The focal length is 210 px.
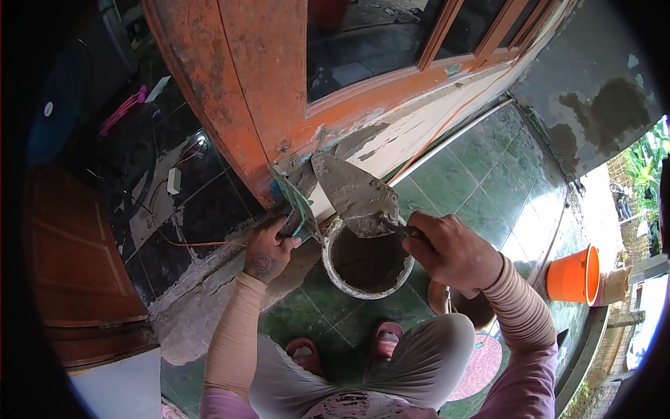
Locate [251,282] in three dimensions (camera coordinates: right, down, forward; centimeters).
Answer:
(-15.9, 12.0, 30.1)

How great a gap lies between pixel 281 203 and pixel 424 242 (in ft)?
0.95

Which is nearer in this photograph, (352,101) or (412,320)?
(352,101)

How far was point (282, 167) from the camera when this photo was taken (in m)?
0.30

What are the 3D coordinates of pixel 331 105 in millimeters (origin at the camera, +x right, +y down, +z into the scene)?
(-25, -128, 248)

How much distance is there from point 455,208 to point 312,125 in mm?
796

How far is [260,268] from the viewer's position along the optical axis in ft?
1.01

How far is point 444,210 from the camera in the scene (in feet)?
2.79

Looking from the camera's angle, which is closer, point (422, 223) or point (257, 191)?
point (422, 223)

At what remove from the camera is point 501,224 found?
878 mm

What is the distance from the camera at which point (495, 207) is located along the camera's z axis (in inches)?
35.43

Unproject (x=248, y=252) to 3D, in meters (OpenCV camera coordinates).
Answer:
(-0.168, 0.075, 0.318)

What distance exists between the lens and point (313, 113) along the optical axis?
0.24 metres

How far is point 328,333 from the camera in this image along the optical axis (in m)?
0.65

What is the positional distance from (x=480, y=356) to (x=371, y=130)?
1.02m

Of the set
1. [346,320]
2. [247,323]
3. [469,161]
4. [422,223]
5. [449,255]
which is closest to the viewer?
[449,255]

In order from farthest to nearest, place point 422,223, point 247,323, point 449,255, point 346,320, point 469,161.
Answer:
point 469,161 > point 346,320 > point 247,323 > point 422,223 > point 449,255

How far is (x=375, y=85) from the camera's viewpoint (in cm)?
27.0

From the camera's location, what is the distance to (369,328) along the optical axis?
67.0cm

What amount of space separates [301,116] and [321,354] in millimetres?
730

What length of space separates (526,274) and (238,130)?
4.251 ft

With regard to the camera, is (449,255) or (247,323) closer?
(449,255)

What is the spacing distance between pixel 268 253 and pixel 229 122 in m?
0.22
